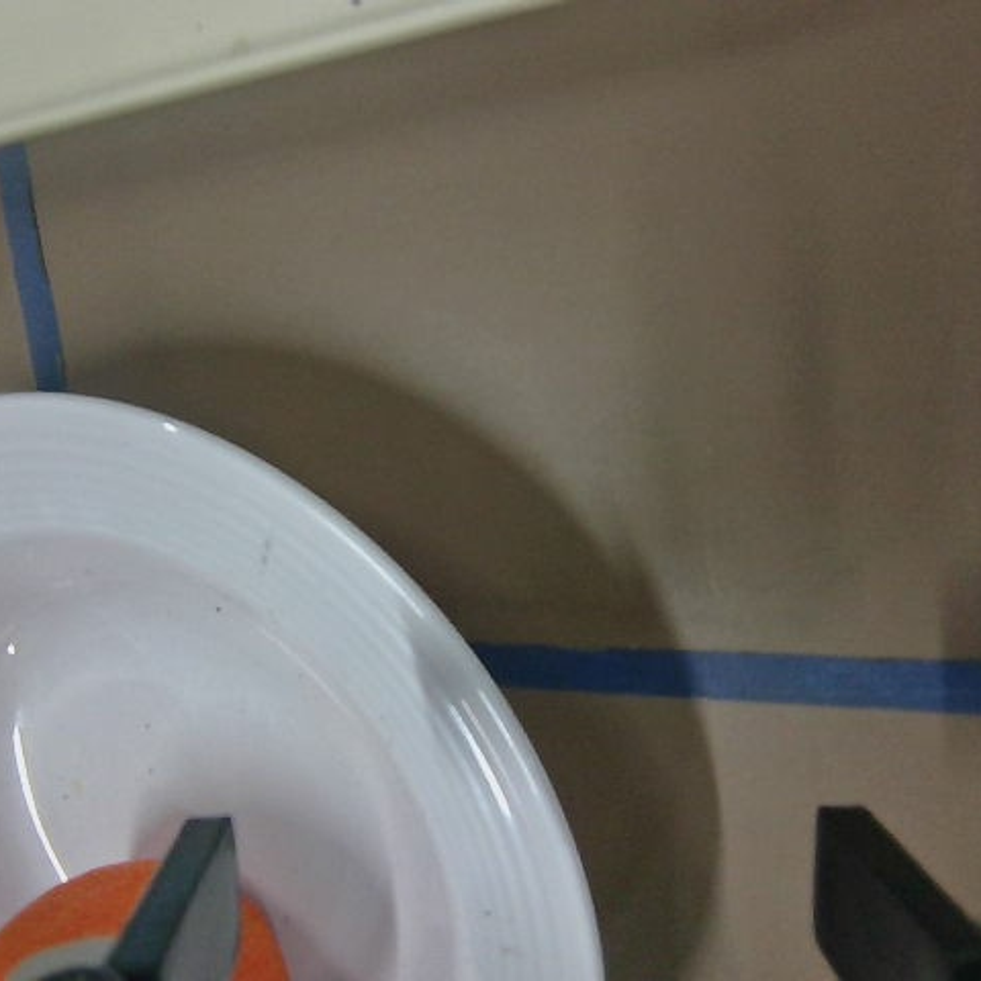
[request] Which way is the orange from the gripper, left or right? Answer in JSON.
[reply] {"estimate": "left"}
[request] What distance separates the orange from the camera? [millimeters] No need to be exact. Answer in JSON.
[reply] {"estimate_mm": 203}
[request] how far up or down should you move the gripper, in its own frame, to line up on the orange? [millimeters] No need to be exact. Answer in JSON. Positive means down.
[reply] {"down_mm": 35}
